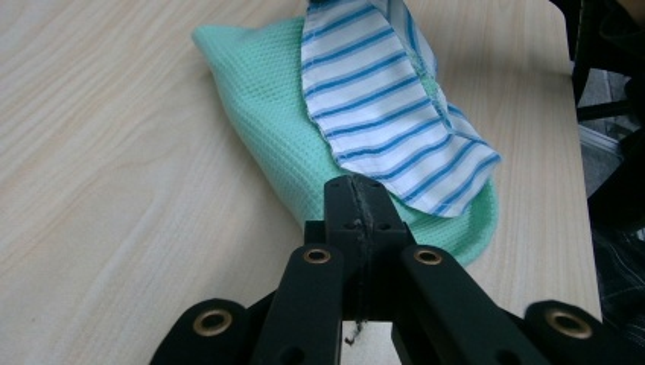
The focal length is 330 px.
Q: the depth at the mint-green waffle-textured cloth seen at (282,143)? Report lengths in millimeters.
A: 143
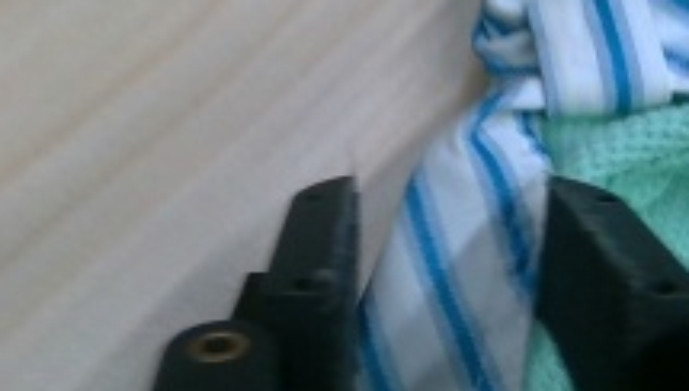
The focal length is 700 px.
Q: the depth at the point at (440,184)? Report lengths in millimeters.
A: 104
